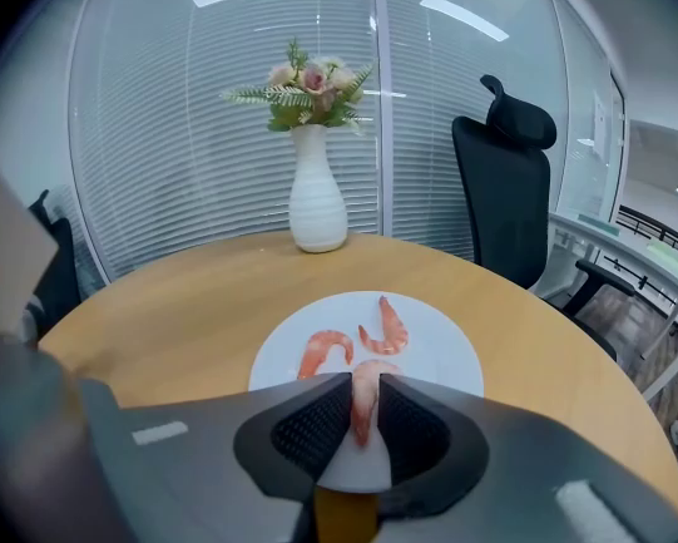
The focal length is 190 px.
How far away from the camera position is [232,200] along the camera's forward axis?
500 millimetres

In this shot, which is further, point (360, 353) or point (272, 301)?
point (272, 301)

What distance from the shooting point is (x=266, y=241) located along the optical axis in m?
0.435

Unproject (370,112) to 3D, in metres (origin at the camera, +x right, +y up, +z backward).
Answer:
(0.073, 0.442, -0.435)

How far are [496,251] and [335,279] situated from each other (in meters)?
0.446

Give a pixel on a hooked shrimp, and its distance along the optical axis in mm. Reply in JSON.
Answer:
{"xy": [323, 346], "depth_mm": 134}

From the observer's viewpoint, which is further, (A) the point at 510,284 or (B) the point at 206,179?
(B) the point at 206,179

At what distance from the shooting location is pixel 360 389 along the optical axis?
107mm

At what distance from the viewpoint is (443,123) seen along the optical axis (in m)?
0.450

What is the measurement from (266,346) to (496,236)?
543 millimetres

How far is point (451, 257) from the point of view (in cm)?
26.4

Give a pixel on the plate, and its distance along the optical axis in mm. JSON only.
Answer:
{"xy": [453, 354], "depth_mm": 108}

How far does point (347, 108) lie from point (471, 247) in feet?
2.290

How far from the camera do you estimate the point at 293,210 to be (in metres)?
0.308

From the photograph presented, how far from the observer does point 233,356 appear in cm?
14.3

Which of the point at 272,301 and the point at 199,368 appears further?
the point at 272,301

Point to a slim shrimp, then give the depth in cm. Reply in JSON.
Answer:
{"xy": [392, 325], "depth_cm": 14.2}

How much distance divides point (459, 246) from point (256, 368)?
771 millimetres

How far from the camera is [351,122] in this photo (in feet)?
0.845

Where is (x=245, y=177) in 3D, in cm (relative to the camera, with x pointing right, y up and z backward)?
(-26.3, 25.8, -47.9)
